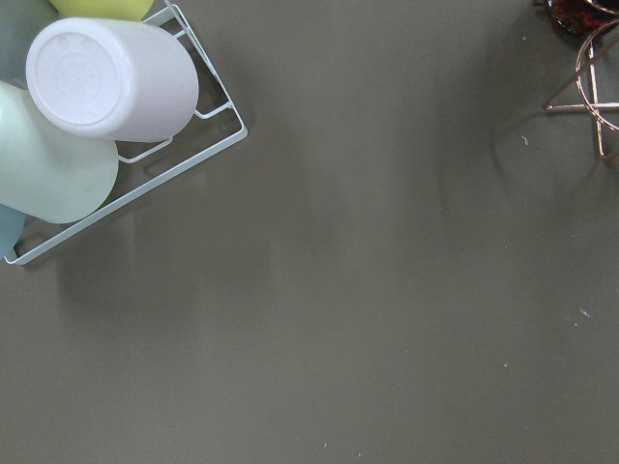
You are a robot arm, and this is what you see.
Looking through the camera, the spot at pixel (x=326, y=36) is about 0.385m away.
A straight line from the spot at pixel (x=594, y=212) to the spot at pixel (x=568, y=162) would be 0.043m long.
The spot at pixel (x=395, y=94) lies at a distance from the spot at pixel (x=342, y=316) of about 0.188m.
